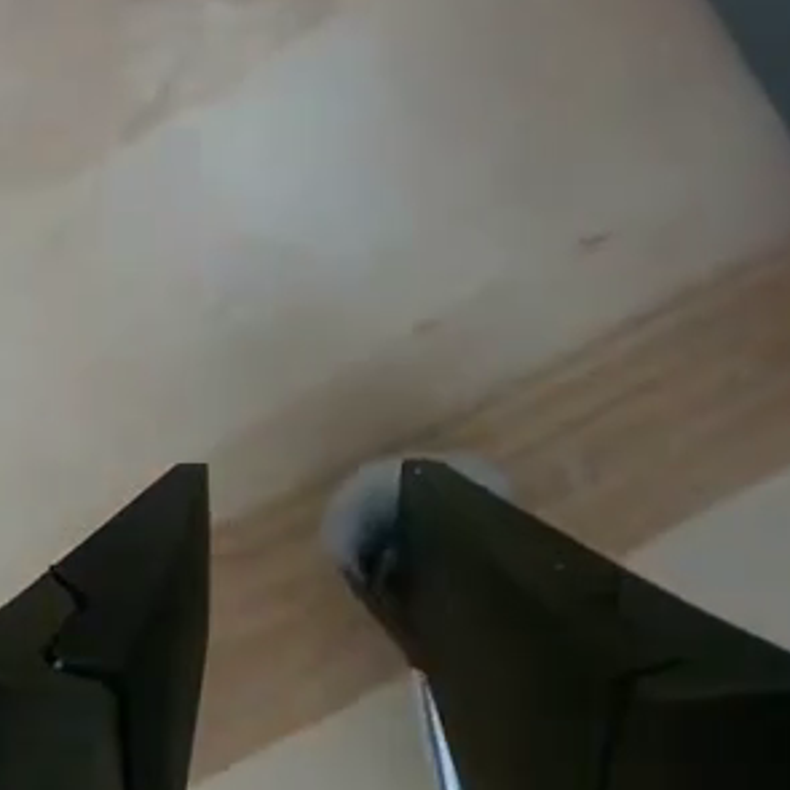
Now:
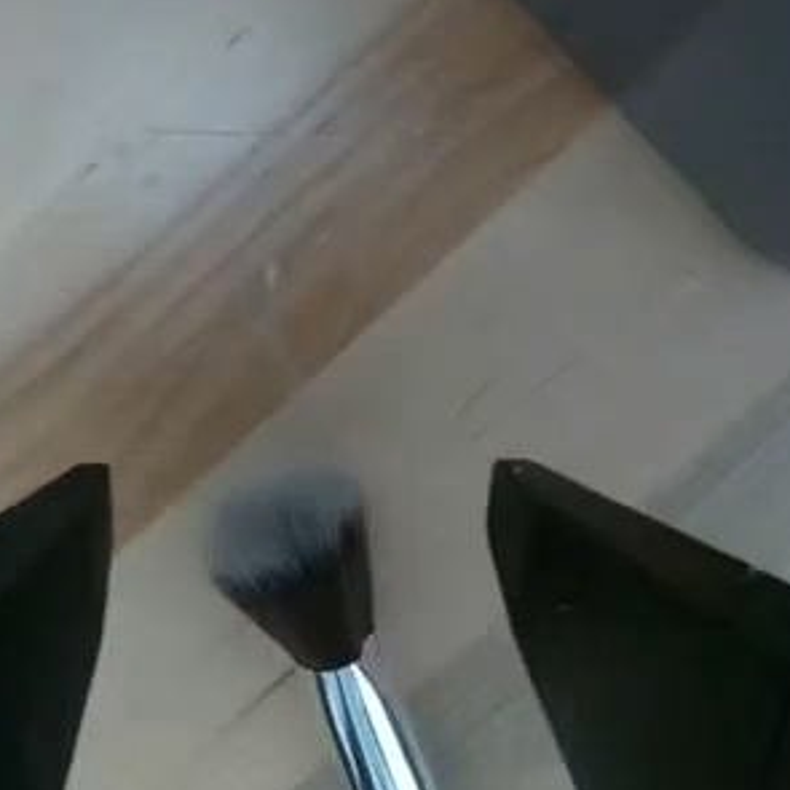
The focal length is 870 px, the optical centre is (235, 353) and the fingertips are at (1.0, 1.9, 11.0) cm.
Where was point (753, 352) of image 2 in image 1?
out of view
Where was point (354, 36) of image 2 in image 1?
[708, 268]
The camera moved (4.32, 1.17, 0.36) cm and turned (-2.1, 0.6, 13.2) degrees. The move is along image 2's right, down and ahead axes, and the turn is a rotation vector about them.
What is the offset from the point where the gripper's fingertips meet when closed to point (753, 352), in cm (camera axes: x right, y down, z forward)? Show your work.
Match in image 1: out of view, so can't triangulate
Depth by eye: about 11.7 cm
Right of the camera = (x - centre x) * depth / focal length = (753 - 235) * 11.7 / 870 = 7.0 cm
Down from the camera = (y - centre y) * depth / focal length = (352 - 353) * 11.7 / 870 = 0.0 cm
Offset = (right, down, depth) - fingertips = (7.0, 0.0, 11.7) - (1.0, 1.9, 11.0) = (6.0, -1.9, 0.7) cm
Between the fingers? no
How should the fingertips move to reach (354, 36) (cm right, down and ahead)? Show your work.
Match in image 1: (708, 268)
Lens distortion: small
Corrected for the turn = (708, 268) rotated by (2.1, -0.6, -13.2) degrees = (664, 131)
Shift in x = 664 - 354 = 310 px
Pixels from centre = 664 - 235 = 429 px
Depth = (focal length * move right - pixels from centre * move ahead) / shift = (870 * 4.32 - 429 * 0.36) / 310 = (3758.4 - 154.44) / 310 = 3603.96 / 310 = 11.6 cm
Right of the camera = (x - centre x) * depth / focal length = (354 - 235) * 11.6 / 870 = 1.6 cm
Down from the camera = (y - centre y) * depth / focal length = (36 - 353) * 11.6 / 870 = -4.2 cm
Offset = (right, down, depth) - fingertips = (1.6, -4.2, 11.6) - (1.0, 1.9, 11.0) = (0.6, -6.1, 0.6) cm
Between the fingers? no
